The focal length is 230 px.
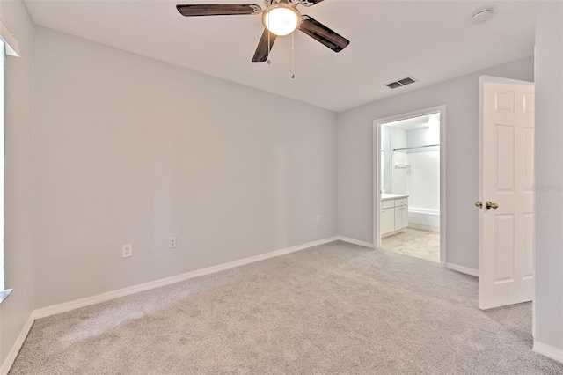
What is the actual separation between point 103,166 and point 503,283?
3.86m

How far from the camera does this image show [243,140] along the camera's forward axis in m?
3.19

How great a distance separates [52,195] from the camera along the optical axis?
6.62ft

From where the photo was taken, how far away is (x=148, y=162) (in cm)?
247

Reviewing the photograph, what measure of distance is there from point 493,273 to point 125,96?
3.84 meters

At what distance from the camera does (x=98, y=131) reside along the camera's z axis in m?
2.21

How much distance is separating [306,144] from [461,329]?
9.86 ft

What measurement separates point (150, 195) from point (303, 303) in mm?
1919

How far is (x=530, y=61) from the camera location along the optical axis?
7.95 feet

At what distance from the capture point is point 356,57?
97.1 inches

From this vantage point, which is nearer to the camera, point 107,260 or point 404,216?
point 107,260

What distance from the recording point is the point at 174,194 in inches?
104

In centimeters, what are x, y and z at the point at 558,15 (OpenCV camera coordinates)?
(179, -111, 150)

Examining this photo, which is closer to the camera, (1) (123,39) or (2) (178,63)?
(1) (123,39)

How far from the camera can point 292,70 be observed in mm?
2795

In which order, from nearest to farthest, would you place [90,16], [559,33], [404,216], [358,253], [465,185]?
[559,33] < [90,16] < [465,185] < [358,253] < [404,216]

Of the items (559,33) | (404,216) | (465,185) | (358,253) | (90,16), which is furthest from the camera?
(404,216)

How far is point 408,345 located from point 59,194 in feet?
10.00

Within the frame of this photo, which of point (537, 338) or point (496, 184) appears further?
point (496, 184)

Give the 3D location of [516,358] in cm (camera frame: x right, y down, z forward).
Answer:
(150, 109, 149)

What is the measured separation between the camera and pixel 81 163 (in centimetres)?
214

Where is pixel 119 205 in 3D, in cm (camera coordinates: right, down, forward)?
(-162, 18, 232)

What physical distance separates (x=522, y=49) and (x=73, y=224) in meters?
4.61
